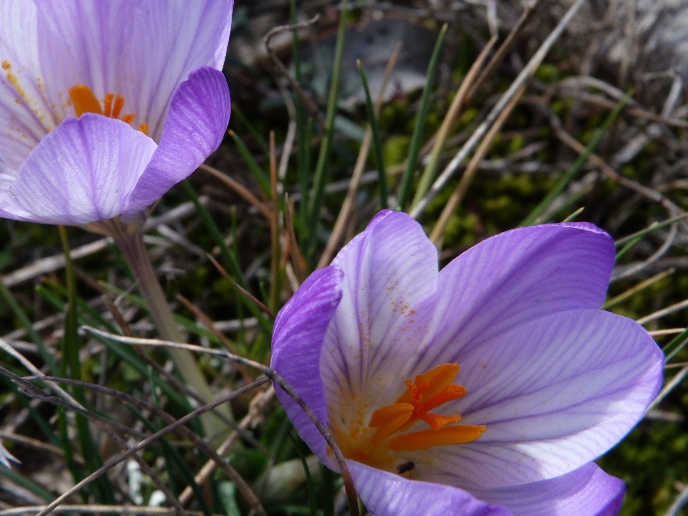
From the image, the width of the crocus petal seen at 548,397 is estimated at 0.8in.
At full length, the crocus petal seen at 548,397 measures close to 1.4in.
